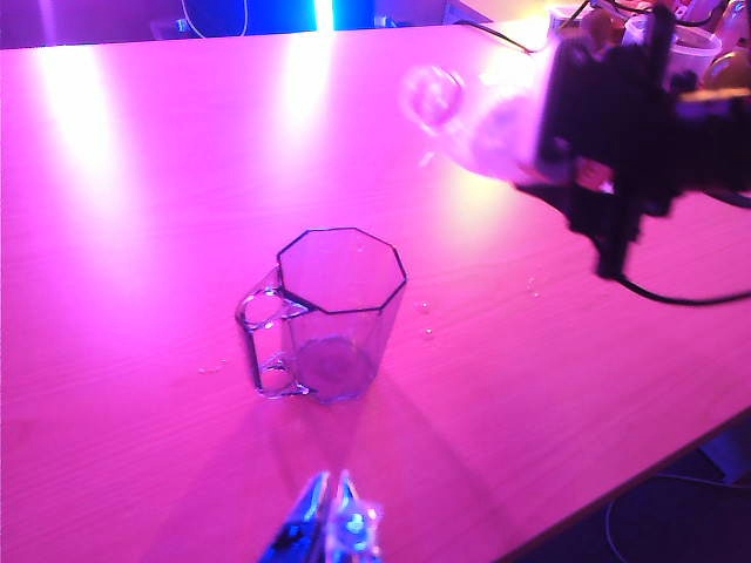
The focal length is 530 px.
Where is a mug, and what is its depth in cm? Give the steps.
Position in the image: (332, 292)
Endpoints: (288, 395), (344, 228)
Size in the image = √((344 − 288)² + (395 − 228)²) = 176 px
True size ≈ 12.4 cm
Distance = focal length × true size / size in the image = 530 × 12.4 / 176 = 37.3 cm
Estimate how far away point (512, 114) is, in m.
0.300
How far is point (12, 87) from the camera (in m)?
0.644
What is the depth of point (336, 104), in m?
0.716
